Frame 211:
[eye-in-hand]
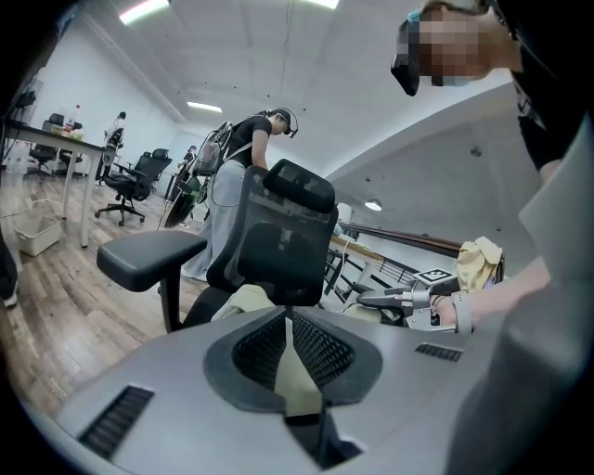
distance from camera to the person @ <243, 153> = 82 centimeters
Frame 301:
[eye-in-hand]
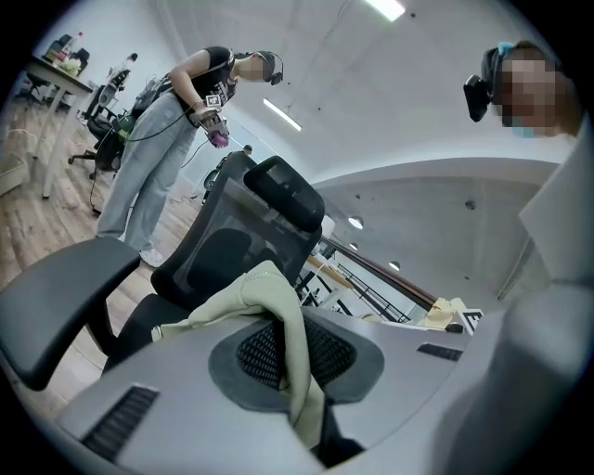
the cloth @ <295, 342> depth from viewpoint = 8 centimeters
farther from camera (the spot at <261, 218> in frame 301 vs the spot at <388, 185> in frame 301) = the spot at <388, 185> in frame 301
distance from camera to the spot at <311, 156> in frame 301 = 430 centimeters
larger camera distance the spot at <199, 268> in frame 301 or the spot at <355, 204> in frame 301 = the spot at <355, 204> in frame 301
